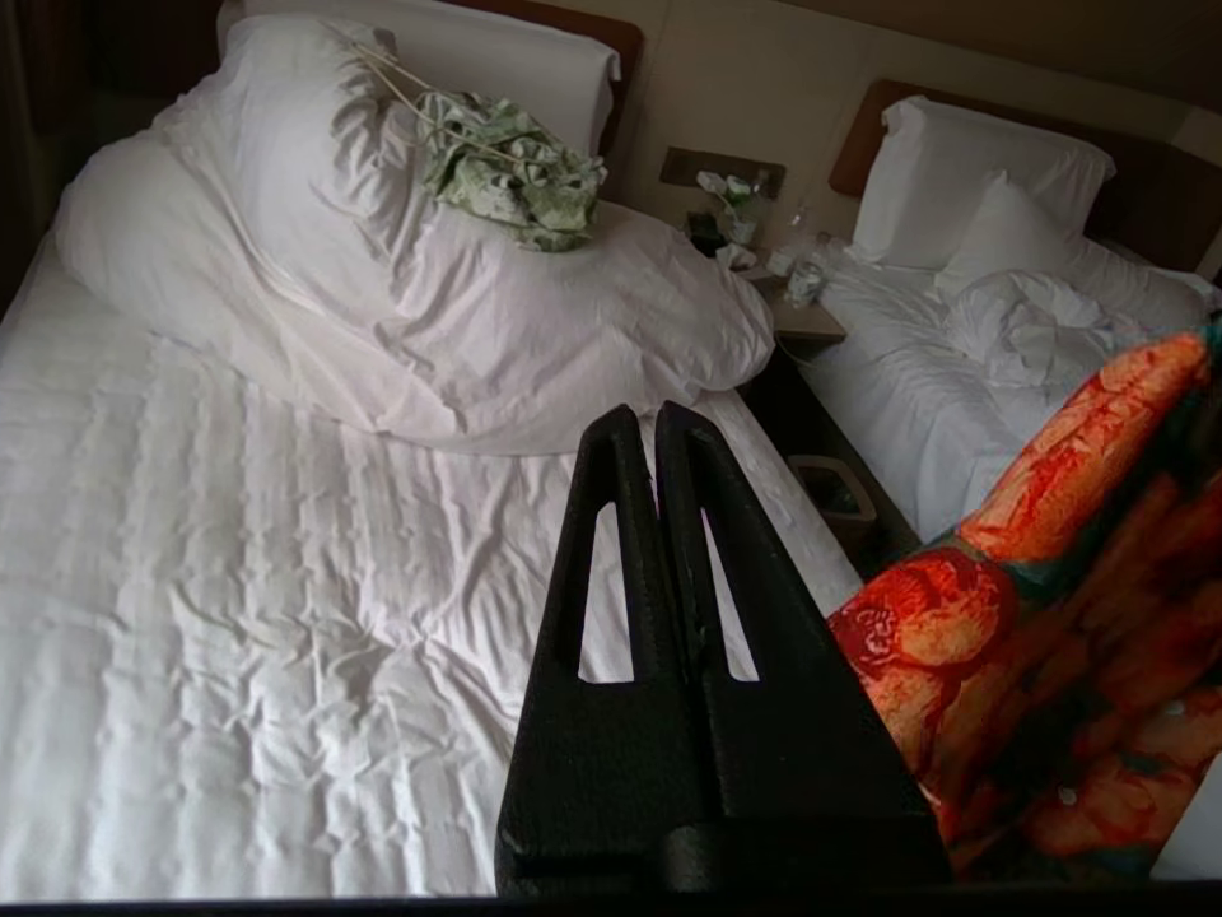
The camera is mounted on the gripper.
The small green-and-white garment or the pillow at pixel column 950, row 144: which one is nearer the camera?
The small green-and-white garment.
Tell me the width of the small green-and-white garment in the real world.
0.26 m.
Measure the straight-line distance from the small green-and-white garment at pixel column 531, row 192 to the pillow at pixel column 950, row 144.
1.48 m.
